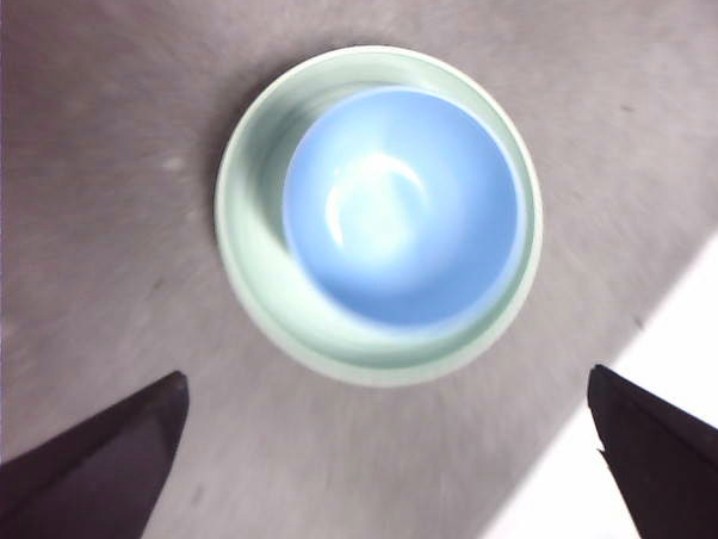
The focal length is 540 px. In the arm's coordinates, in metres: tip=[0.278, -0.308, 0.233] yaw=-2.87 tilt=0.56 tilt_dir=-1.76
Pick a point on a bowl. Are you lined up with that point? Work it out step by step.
Bowl: at (353, 345)
Going straight down, the gripper lands at: (300, 351)
Offset right in the image ≈ 0.033 m
Offset up in the image ≈ 0.002 m
Image right, in the arm's axes = (cos(yaw), sin(yaw)) = (cos(-2.87), sin(-2.87)) = (-0.963, -0.268)
Image up, in the arm's axes = (-sin(yaw), cos(yaw)) = (0.268, -0.963)
Move = offset right × image right + offset up × image up = 0.033 × (-0.963, -0.268) + 0.002 × (0.268, -0.963) = (-0.031, -0.011) m
Goal = tip + move = (0.278, -0.308) + (-0.031, -0.011) = (0.247, -0.319) m
Length of the move = √((-0.031)² + (-0.011)²) = 0.033 m
Lined up (within 0.02 m)? 0.033 ≥ 0.02, so no
